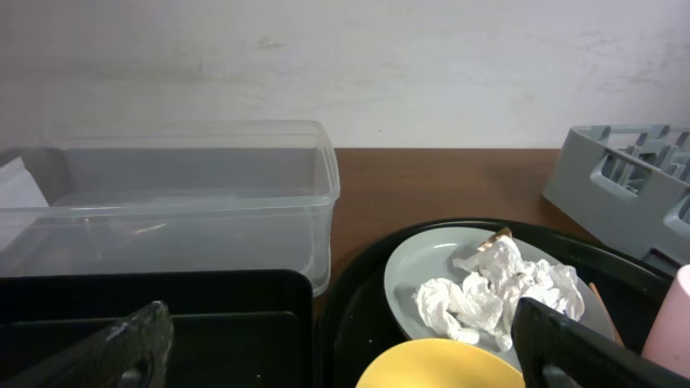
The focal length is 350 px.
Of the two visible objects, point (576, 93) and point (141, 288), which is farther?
point (576, 93)

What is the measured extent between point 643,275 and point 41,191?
0.659 metres

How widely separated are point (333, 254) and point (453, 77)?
0.387 meters

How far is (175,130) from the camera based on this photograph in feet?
1.392

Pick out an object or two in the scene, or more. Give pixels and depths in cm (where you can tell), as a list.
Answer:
- plate (415, 281)
- yellow bowl (442, 368): 23.0 cm
- tub (195, 205): 25.9 cm
- black tray (217, 314): 29.9 cm

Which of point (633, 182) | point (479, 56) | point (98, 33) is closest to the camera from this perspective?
point (633, 182)

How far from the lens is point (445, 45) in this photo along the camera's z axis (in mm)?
558

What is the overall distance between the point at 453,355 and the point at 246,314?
17.2 centimetres

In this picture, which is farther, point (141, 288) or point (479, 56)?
point (479, 56)

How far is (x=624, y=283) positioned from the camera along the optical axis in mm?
350

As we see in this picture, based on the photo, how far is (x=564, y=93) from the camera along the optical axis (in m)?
0.621

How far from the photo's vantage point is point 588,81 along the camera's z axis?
0.615 m

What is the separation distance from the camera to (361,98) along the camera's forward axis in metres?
0.587

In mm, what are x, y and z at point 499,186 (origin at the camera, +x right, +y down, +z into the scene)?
(235, -12, 532)

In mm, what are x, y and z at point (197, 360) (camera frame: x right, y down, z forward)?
(-111, 124, 261)

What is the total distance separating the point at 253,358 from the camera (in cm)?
26.5

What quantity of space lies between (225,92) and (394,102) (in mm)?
277

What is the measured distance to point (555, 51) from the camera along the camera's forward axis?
1.908ft
